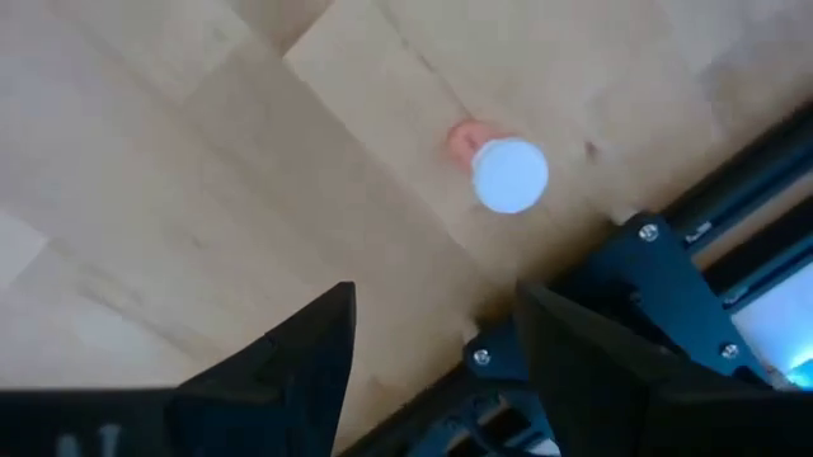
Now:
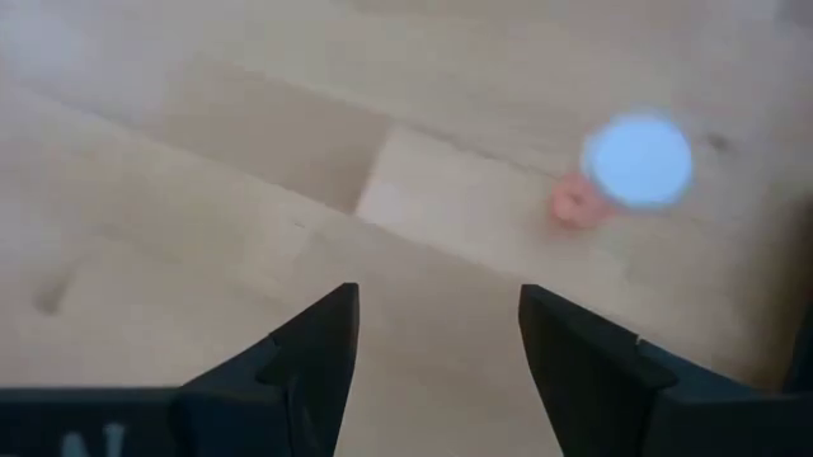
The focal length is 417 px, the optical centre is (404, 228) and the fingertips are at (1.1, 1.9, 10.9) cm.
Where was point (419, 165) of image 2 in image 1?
[361, 41]
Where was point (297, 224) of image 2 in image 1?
[220, 36]
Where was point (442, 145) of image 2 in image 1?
[388, 28]
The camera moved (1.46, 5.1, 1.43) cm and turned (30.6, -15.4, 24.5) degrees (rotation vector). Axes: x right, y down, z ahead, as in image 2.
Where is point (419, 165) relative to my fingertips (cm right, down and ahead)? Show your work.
Same point in image 1: (361, 41)
Lens distortion: small
Without the rotation = (361, 41) rotated by (-30.6, 15.4, -24.5) degrees = (450, 278)
Parallax in y = 278 - 165 = 113 px
Pixels from centre = 278 - 228 = 50 px
Depth = (focal length * move down - pixels from centre * move ahead) / parallax = (417 * 5.1 - 50 * 1.43) / 113 = (2126.7 - 71.5) / 113 = 2055.2 / 113 = 18.2 cm
Right of the camera = (x - centre x) * depth / focal length = (419 - 404) * 18.2 / 417 = 0.7 cm
Down from the camera = (y - centre y) * depth / focal length = (165 - 228) * 18.2 / 417 = -2.7 cm
From the fingertips = (right, down, depth) - fingertips = (0.7, -2.7, 18.2) - (1.1, 1.9, 10.9) = (-0.4, -4.6, 7.3) cm
Between the fingers? no
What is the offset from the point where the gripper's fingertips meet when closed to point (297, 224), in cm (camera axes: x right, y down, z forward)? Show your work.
Same point in image 1: (220, 36)
Lens distortion: small
Without the rotation = (220, 36) rotated by (-30.6, 15.4, -24.5) degrees = (338, 330)
Parallax in y = 330 - 224 = 106 px
Pixels from centre = 330 - 228 = 102 px
Depth = (focal length * move down - pixels from centre * move ahead) / parallax = (417 * 5.1 - 102 * 1.43) / 106 = (2126.7 - 145.86) / 106 = 1980.84 / 106 = 18.7 cm
Right of the camera = (x - centre x) * depth / focal length = (297 - 404) * 18.7 / 417 = -4.8 cm
Down from the camera = (y - centre y) * depth / focal length = (224 - 228) * 18.7 / 417 = -0.2 cm
From the fingertips = (right, down, depth) - fingertips = (-4.8, -0.2, 18.7) - (1.1, 1.9, 10.9) = (-5.9, -2.1, 7.8) cm
Between the fingers? no
